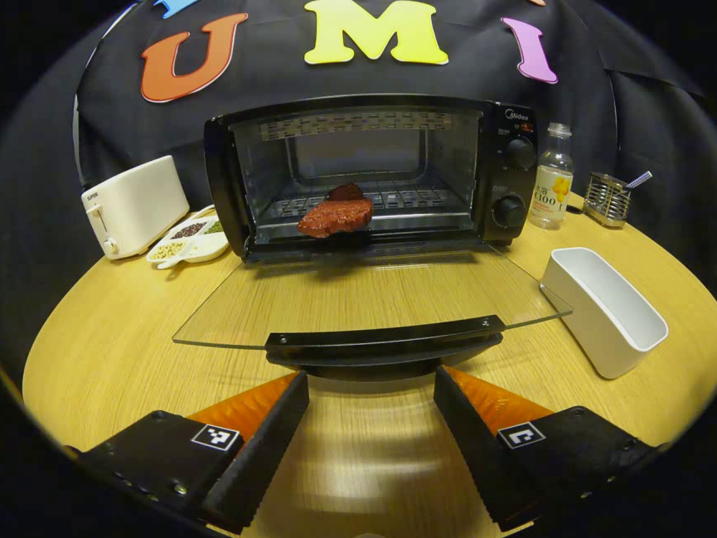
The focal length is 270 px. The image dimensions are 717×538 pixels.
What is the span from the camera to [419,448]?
0.117 metres

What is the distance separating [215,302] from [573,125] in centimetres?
95.7

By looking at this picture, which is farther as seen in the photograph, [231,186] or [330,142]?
[330,142]

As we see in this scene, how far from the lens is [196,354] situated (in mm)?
186

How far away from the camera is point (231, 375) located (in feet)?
0.558

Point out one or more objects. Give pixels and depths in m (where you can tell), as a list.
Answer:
- small wire holder (606, 199)
- divided dish (190, 241): 0.350 m
- table (120, 332)
- white toaster (134, 204)
- food (336, 215): 0.258 m
- white rectangular tub (606, 307)

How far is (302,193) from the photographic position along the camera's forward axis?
398mm

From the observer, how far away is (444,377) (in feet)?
0.414

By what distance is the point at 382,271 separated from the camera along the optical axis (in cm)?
27.5

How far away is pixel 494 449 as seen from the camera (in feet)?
0.196

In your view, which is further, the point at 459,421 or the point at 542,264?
the point at 542,264

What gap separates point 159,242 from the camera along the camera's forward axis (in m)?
0.351

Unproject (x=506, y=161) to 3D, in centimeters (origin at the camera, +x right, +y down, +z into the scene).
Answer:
(14.2, -11.9, 20.7)

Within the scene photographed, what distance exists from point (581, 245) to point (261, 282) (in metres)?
0.427

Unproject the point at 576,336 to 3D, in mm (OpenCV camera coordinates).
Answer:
(176, 64, 155)

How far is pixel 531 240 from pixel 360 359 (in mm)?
301

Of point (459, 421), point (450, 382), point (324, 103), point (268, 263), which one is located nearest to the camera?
point (459, 421)

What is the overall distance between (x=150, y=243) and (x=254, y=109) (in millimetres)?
341
